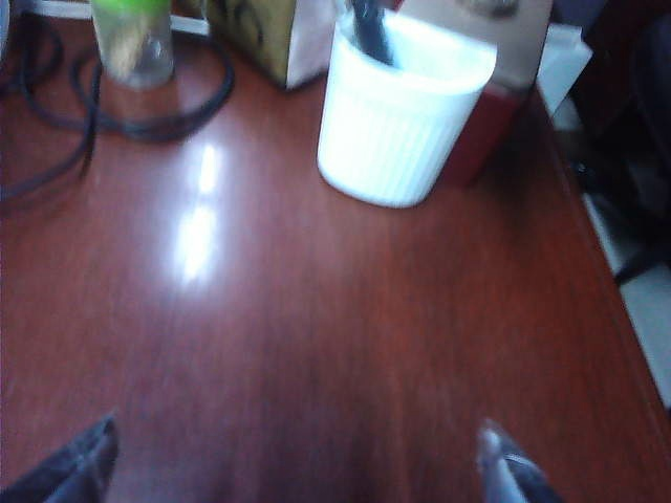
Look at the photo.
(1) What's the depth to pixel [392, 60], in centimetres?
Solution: 26.4 cm
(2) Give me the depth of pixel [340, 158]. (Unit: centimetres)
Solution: 30.6 cm
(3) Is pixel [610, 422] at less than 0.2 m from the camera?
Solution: Nope
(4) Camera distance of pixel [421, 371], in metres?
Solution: 0.267 m
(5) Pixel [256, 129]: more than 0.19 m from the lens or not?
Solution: Yep
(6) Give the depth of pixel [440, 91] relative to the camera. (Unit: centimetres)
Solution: 24.6 cm
